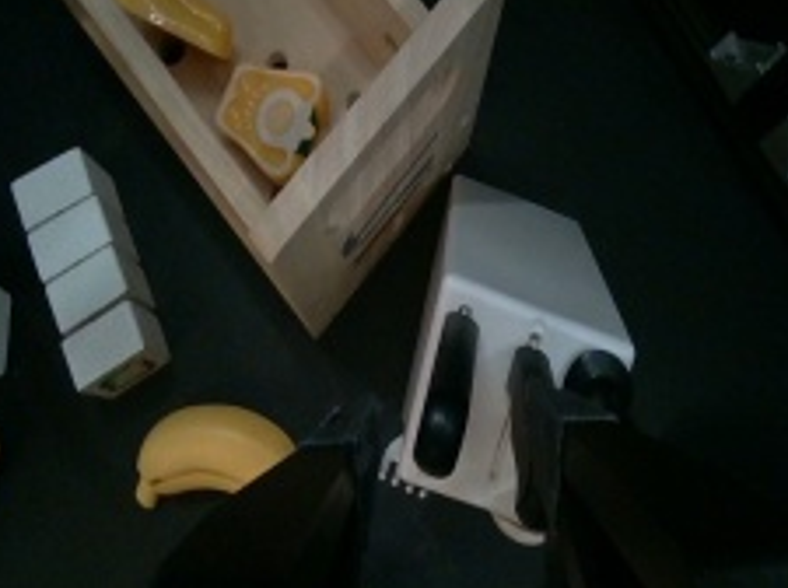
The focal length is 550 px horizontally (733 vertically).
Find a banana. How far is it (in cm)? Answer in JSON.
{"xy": [222, 449], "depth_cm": 27.0}
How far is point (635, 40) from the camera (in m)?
0.337
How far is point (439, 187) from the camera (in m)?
0.320
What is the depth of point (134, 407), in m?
0.297
